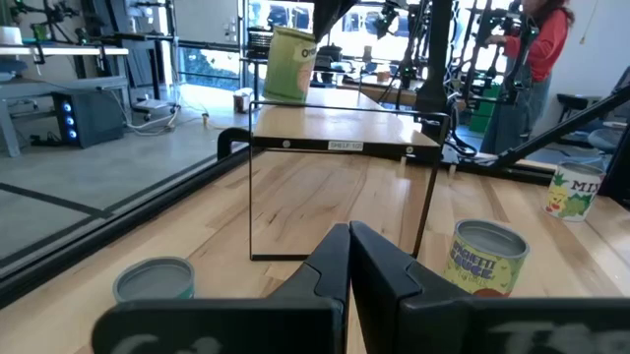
How big is the green can along its longest side?
3.7 inches

open gripper how much for the green can?
2.5 inches

How far is the green can from where the picture was taken?
17.0 inches

